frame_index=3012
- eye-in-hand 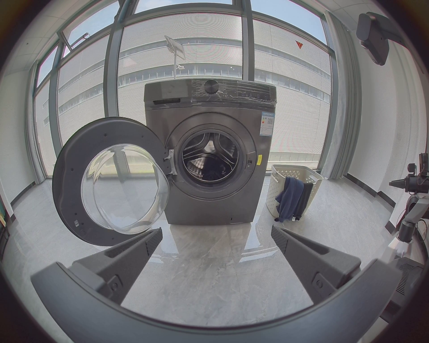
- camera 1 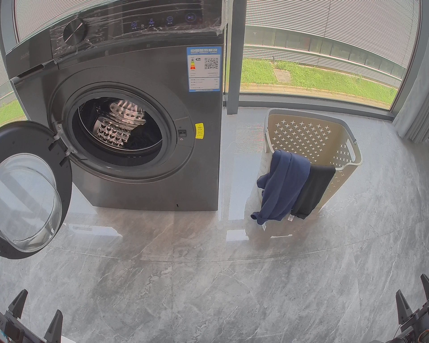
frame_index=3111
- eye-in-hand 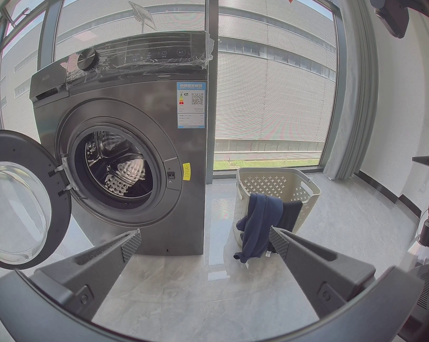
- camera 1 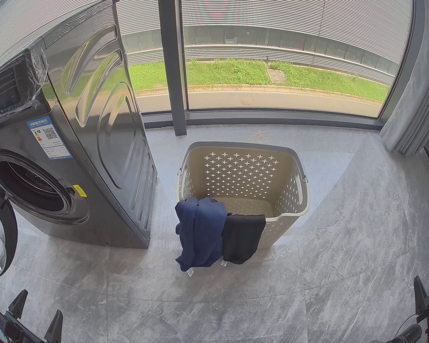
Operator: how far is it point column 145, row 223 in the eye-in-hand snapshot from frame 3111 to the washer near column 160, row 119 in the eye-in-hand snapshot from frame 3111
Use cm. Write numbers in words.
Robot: thirty-eight centimetres
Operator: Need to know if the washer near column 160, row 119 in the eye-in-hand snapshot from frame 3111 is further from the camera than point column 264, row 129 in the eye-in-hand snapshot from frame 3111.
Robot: nope
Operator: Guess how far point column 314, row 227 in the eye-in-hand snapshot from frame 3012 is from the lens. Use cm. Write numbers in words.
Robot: sixty-six centimetres
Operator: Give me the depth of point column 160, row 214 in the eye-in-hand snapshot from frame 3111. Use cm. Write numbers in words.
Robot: forty-five centimetres
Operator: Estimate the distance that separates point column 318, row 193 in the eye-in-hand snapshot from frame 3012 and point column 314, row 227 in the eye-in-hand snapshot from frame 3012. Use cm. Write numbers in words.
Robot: sixty centimetres
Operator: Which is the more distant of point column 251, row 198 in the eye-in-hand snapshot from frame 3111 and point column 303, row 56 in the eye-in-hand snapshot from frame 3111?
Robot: point column 303, row 56 in the eye-in-hand snapshot from frame 3111
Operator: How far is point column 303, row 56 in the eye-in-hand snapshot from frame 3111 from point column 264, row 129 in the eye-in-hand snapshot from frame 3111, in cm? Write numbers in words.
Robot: eighty-three centimetres
